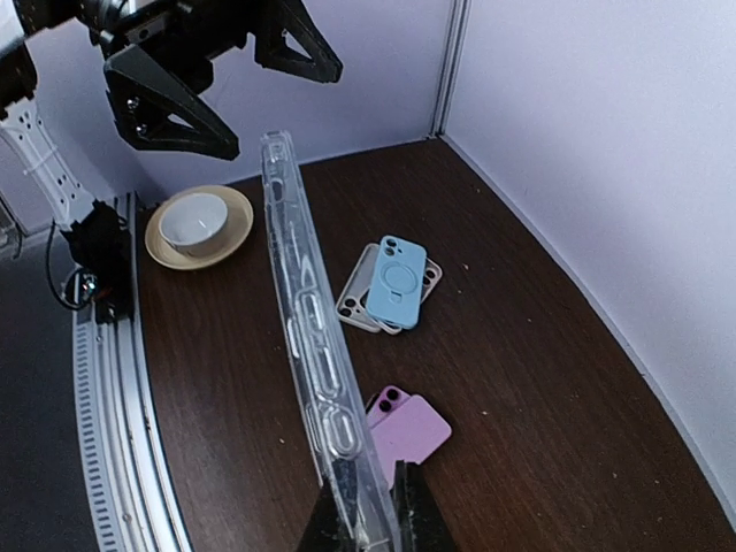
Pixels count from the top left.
closer to camera: point (698, 178) or point (443, 260)?
point (698, 178)
closer to camera: point (222, 391) or point (113, 86)?
point (113, 86)
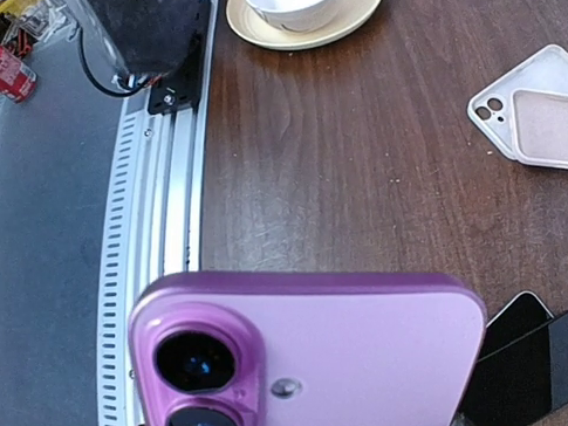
closer to camera: point (146, 215) or point (503, 289)?
point (503, 289)
closer to camera: point (349, 304) or point (48, 196)?
point (349, 304)
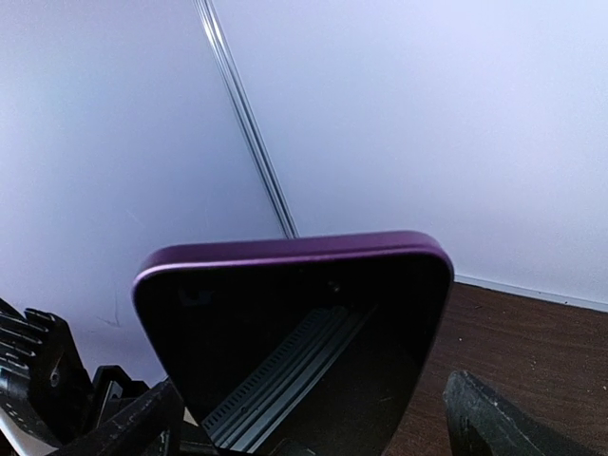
closer to camera: point (325, 325) or point (75, 298)?
point (325, 325)
closer to camera: point (389, 59) or point (443, 294)?
point (443, 294)
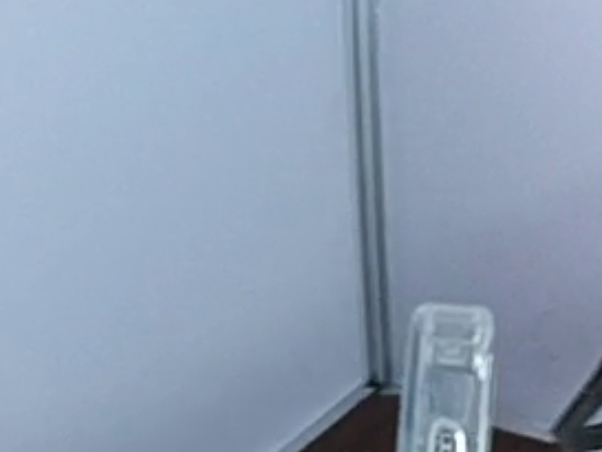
closer to camera: point (137, 12) or point (387, 375)?
point (137, 12)
